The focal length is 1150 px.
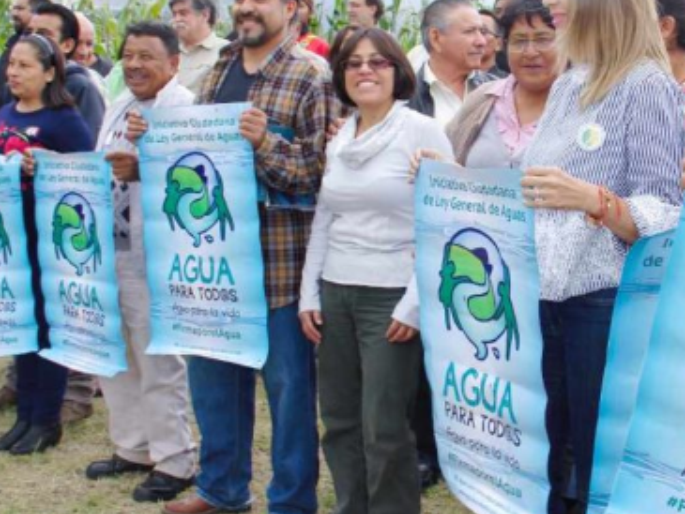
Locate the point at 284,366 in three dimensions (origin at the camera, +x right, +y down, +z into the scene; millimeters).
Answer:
(-217, 414, 4402)

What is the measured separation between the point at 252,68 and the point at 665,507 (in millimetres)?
2630

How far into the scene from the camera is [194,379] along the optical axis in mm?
4769

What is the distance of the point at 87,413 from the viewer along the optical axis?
21.6 ft

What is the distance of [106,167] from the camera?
5039mm

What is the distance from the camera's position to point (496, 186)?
327 cm

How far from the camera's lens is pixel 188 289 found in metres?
4.53

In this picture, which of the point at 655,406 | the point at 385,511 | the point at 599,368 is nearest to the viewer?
the point at 655,406

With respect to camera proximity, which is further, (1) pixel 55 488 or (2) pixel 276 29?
(1) pixel 55 488

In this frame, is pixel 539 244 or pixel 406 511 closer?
pixel 539 244

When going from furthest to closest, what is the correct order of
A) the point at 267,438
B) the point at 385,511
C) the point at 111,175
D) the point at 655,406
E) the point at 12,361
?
the point at 12,361 > the point at 267,438 > the point at 111,175 > the point at 385,511 > the point at 655,406

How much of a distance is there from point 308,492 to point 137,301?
1284mm

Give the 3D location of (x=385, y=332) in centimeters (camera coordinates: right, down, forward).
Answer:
(15, 26, 392)

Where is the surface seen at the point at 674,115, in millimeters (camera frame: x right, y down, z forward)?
(905, -386, 3053)

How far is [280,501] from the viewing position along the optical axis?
450cm

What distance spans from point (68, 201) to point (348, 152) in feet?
5.68

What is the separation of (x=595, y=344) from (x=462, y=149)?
3.58 feet

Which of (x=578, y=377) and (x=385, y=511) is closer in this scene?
(x=578, y=377)

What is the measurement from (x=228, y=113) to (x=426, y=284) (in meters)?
1.15

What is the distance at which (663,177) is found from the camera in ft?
9.98

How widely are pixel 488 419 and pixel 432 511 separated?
1533mm

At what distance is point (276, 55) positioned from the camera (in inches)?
178

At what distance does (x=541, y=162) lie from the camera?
323 cm
